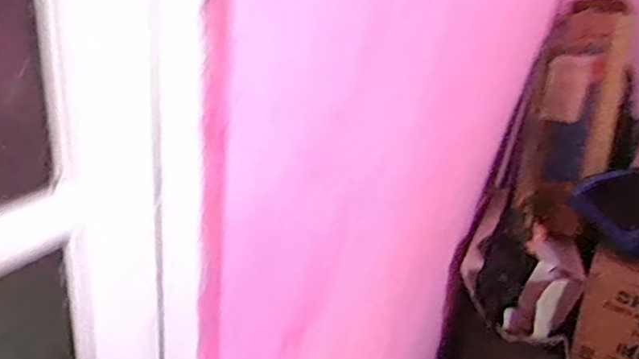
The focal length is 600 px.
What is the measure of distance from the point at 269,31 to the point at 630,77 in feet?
2.919

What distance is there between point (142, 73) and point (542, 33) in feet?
4.192

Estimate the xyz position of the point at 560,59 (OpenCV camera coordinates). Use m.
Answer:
(0.588, -0.292, 1.474)

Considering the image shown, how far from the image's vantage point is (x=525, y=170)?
1421 millimetres

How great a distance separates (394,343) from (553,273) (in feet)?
1.277

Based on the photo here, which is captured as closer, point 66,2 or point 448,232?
point 66,2

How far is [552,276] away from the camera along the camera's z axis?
4.189ft

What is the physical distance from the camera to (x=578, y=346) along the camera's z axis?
128.1 centimetres

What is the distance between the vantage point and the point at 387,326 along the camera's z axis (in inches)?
55.18

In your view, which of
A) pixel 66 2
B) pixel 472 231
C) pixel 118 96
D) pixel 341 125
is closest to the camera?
pixel 66 2

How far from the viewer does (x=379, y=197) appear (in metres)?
1.424

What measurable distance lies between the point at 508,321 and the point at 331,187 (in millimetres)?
497

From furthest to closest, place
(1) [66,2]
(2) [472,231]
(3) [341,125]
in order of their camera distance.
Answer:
(3) [341,125] → (2) [472,231] → (1) [66,2]

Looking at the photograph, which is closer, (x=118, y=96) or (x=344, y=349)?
(x=118, y=96)

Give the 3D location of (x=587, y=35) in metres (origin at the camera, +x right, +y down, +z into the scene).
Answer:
(0.620, -0.333, 1.399)

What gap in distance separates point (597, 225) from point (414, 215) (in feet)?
1.268

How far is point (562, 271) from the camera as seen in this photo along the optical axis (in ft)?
4.184

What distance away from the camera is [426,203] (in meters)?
1.424

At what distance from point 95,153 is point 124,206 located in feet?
0.151

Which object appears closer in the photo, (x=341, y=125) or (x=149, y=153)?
(x=149, y=153)

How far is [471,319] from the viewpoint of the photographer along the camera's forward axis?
1352mm

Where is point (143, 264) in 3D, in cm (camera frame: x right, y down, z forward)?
(-12.1, 5.8, 40.8)

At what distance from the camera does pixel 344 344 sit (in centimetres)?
139.7
